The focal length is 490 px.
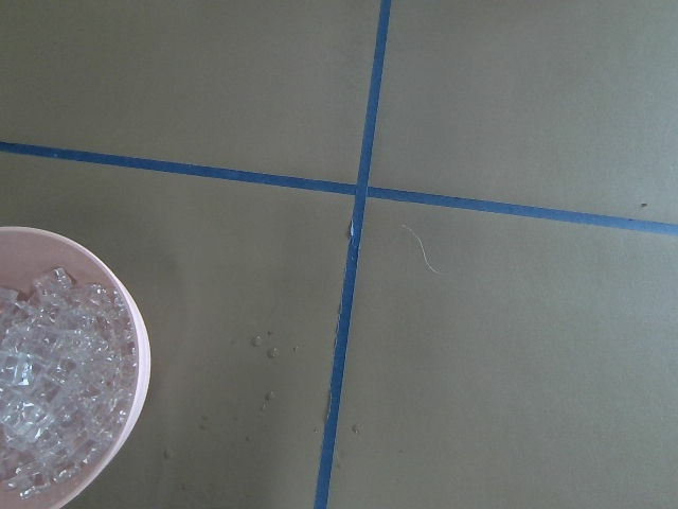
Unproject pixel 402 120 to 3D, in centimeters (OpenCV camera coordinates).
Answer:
(5.9, -12.7, 47.0)

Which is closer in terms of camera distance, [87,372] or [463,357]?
[87,372]

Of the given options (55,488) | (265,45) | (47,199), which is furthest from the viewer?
(265,45)

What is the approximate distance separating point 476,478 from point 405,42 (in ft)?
1.334

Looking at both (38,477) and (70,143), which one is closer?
(38,477)

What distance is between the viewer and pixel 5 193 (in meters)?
0.453

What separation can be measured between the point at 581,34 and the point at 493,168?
0.568 ft

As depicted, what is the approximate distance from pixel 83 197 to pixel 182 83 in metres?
0.144

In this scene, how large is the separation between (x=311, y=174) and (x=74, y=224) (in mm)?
221

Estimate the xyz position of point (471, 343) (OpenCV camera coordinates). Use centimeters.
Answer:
(11.5, 7.8, 42.6)

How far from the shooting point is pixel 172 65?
1.579ft

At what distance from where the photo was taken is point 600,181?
457mm

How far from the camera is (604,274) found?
0.439 metres

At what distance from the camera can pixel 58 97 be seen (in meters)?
0.474

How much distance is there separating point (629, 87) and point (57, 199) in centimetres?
55.6

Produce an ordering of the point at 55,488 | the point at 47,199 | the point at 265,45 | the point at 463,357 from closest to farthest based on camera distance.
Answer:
1. the point at 55,488
2. the point at 463,357
3. the point at 47,199
4. the point at 265,45

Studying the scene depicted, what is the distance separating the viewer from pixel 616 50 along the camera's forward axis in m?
0.486

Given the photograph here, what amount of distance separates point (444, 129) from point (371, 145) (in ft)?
0.236

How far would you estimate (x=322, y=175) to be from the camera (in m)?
0.458

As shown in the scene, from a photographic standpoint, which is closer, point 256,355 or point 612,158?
point 256,355

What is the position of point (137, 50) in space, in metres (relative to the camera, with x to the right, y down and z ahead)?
(-0.201, -0.201, 0.485)

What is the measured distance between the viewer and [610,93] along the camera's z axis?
476 mm

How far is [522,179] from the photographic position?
18.03 inches
